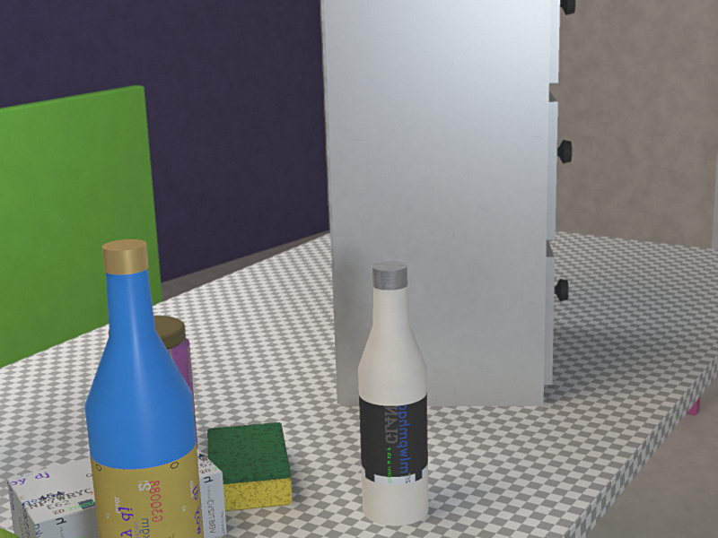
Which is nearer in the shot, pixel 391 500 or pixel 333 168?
pixel 391 500

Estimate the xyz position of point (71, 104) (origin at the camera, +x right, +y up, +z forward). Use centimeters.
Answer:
(-73.9, 42.3, 281.8)

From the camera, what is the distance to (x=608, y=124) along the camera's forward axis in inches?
174.03

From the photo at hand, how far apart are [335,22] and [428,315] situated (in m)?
0.325

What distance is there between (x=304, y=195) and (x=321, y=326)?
154.87 inches

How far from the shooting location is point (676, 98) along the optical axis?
165.76 inches

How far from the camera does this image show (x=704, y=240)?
427.2 cm

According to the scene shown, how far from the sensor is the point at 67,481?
3.079ft

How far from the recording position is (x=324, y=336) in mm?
1448

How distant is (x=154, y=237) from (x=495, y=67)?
2.165 m

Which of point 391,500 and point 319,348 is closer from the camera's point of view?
point 391,500

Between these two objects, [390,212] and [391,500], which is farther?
[390,212]

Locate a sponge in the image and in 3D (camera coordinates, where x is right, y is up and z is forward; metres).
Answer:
(251, 464), at (-0.100, -0.182, 1.019)

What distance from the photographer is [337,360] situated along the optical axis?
4.001 ft

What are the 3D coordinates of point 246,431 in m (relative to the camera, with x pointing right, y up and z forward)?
(-0.112, -0.162, 1.090)

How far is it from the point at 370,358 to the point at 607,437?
32.5cm

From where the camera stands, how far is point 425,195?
1152 mm

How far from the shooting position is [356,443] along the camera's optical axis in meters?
1.134
